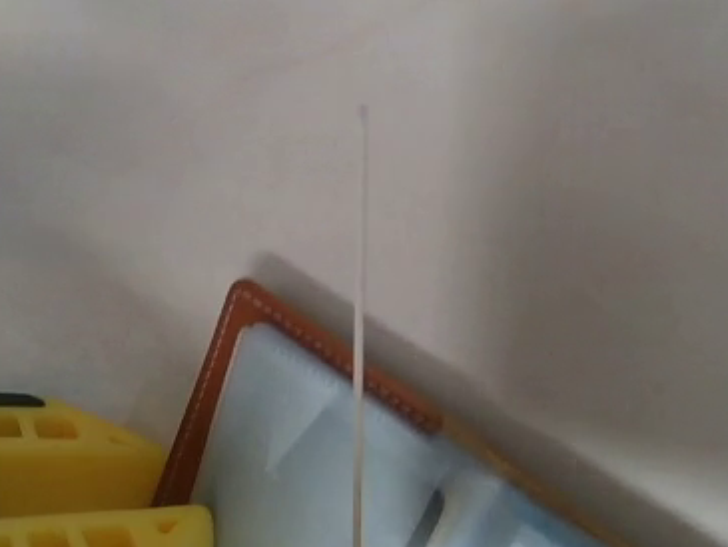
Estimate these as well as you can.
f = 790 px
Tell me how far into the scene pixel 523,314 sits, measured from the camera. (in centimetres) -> About 15.1 cm
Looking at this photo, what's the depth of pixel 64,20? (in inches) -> About 8.7 in
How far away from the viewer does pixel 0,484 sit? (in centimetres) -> About 17.5 cm
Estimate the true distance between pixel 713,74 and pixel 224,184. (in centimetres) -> About 10.8 cm
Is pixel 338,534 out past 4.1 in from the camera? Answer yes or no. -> Yes
